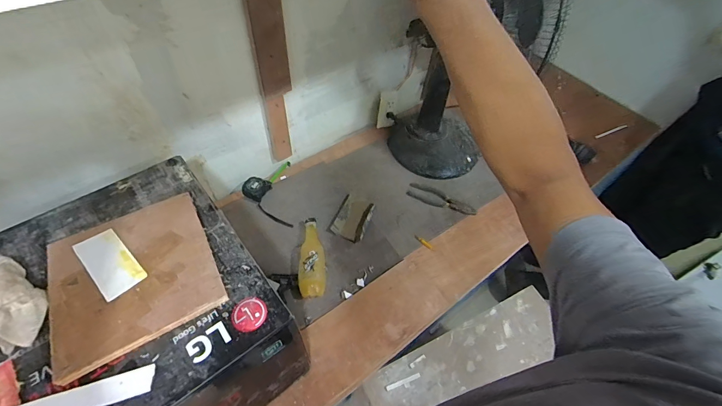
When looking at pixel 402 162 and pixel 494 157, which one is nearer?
pixel 494 157

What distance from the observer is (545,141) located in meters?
0.324

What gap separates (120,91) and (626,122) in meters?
1.419

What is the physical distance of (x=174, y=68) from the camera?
66.3 centimetres

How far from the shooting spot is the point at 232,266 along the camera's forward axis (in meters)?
0.522

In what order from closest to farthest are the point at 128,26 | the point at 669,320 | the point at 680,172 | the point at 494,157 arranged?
1. the point at 669,320
2. the point at 494,157
3. the point at 128,26
4. the point at 680,172

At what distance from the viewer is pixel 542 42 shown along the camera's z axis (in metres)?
0.673

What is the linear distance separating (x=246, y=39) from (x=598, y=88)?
139.0 centimetres

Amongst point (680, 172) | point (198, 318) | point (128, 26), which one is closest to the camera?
point (198, 318)

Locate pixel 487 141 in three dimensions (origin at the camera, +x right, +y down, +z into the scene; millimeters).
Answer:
(128, -63, 345)

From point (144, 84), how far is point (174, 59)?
7.4cm

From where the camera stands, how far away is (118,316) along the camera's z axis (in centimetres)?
45.5

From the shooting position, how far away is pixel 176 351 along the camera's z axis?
448 mm

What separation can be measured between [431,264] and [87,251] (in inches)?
28.19

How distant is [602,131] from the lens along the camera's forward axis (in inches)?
48.11

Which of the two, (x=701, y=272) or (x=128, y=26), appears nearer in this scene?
(x=128, y=26)

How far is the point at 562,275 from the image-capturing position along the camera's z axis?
11.28 inches

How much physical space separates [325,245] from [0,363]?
0.603 meters

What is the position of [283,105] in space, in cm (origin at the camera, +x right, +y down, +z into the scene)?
(-19.9, -24.9, 86.9)

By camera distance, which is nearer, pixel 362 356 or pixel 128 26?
pixel 128 26

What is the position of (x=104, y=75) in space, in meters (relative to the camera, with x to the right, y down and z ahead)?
(-0.454, -0.225, 0.600)

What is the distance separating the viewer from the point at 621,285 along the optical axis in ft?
0.840

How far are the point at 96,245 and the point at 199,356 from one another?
0.249 metres
